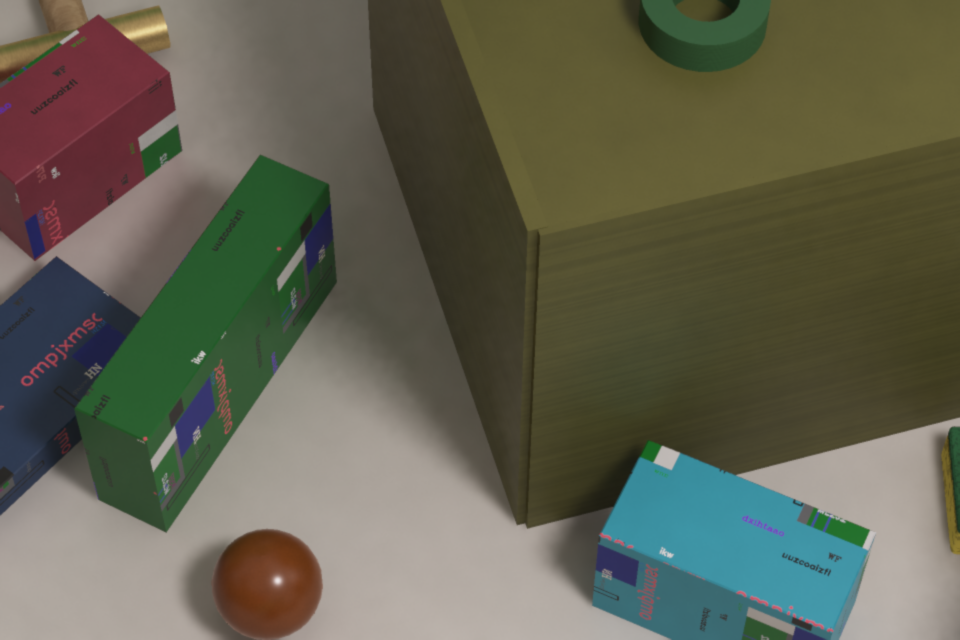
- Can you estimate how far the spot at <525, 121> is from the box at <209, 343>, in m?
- Just about 0.234 m.
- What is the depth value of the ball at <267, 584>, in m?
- 1.179 m from the camera.
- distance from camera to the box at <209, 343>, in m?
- Somewhere near 1.210 m.
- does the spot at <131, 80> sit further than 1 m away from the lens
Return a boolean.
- true
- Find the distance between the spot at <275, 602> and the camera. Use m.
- Approximately 1.180 m.
